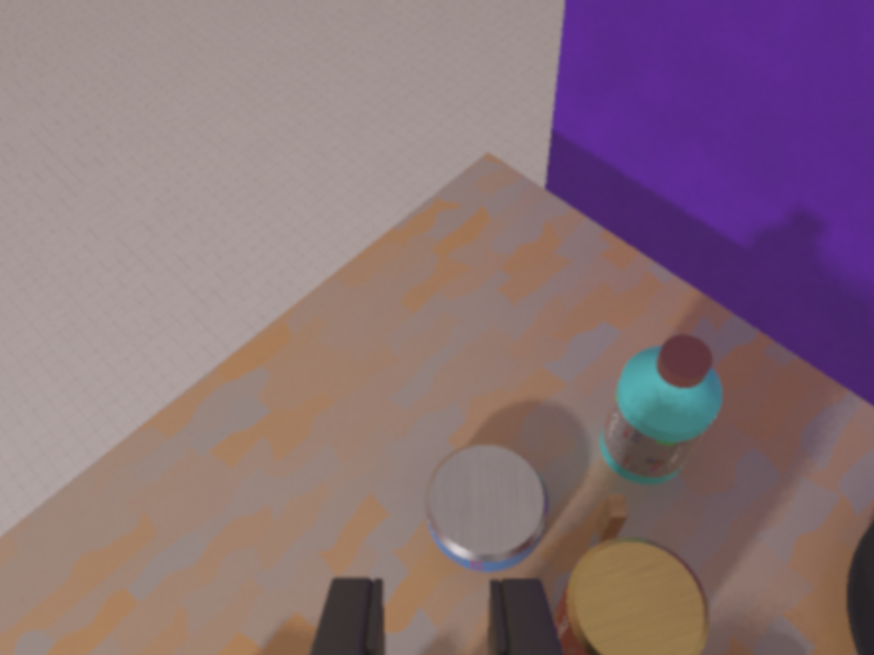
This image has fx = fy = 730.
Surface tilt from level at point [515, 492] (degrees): 0
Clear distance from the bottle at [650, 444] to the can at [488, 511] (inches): 2.2
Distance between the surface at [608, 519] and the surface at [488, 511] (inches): 3.1
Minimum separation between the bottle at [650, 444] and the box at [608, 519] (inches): 1.4
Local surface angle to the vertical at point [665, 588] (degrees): 90
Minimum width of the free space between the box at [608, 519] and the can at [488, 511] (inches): 1.4
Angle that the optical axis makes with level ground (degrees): 58
